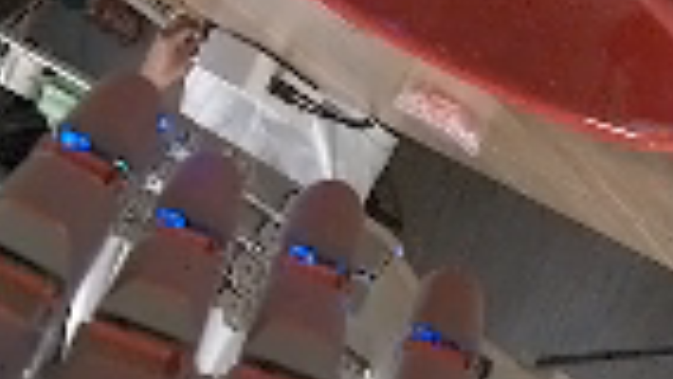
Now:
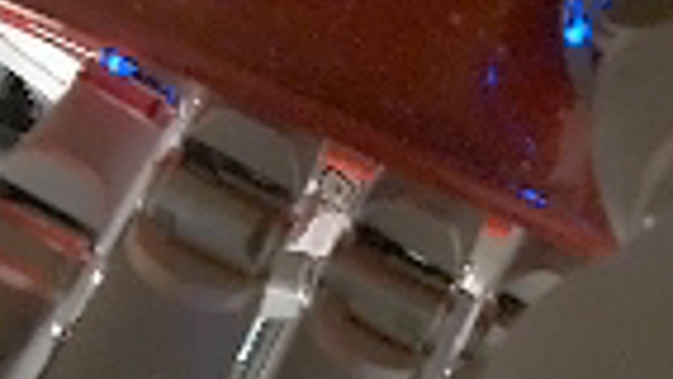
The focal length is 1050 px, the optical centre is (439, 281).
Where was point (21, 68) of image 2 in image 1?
out of view
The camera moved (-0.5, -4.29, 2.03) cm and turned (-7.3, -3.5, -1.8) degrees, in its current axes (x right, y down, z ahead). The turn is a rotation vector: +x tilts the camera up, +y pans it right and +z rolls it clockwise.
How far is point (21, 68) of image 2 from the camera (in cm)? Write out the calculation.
Same point in image 1: out of view, so can't triangulate
Depth by eye ≈ 249.8 cm
